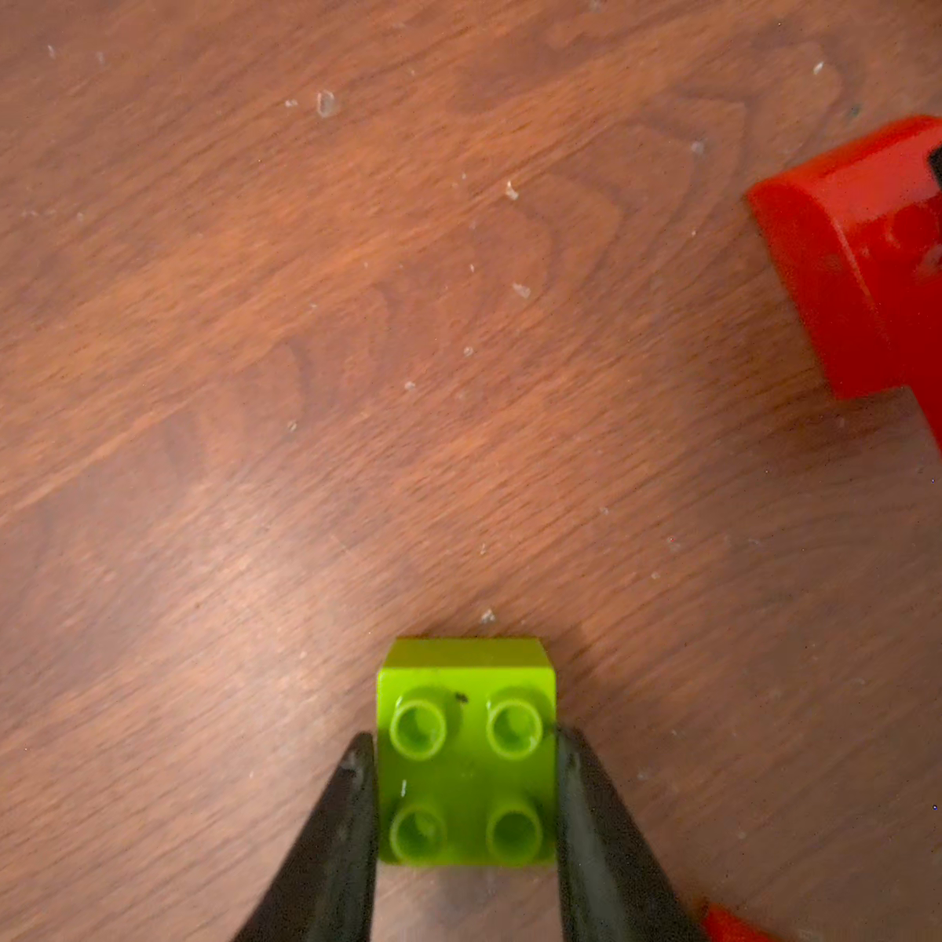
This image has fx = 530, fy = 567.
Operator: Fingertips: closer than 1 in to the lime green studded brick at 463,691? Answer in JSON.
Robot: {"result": true}
